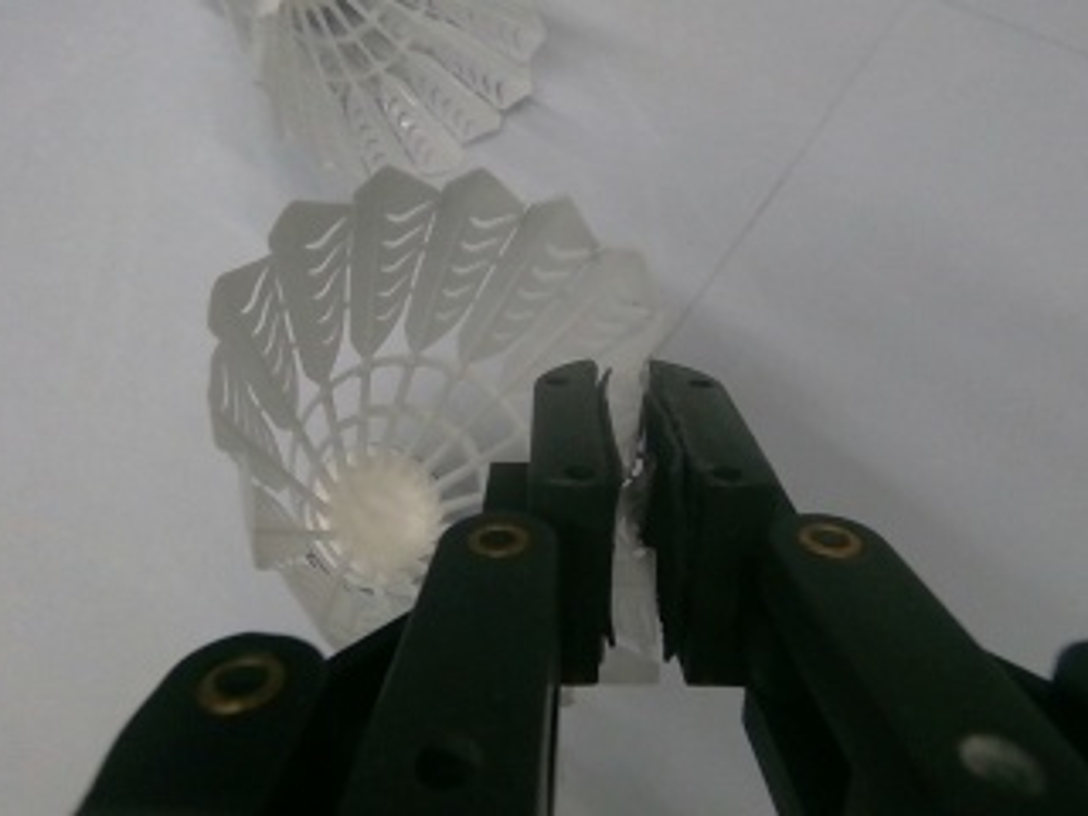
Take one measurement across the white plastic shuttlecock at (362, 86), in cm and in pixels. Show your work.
Real size ~ 6.9 cm
Edge pixels: (263, 86), (528, 86)
Size in the image = 528 - 263 = 265 px
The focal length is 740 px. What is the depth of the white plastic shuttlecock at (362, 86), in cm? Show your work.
Depth = focal length * real size / size in the image = 740 * 6.9 / 265 = 19.3 cm
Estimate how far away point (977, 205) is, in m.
0.154
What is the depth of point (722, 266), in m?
0.158
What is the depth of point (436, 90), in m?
0.182
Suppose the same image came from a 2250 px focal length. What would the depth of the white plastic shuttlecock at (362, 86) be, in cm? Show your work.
Depth = focal length * real size / size in the image = 2250 * 6.9 / 265 = 58.6 cm
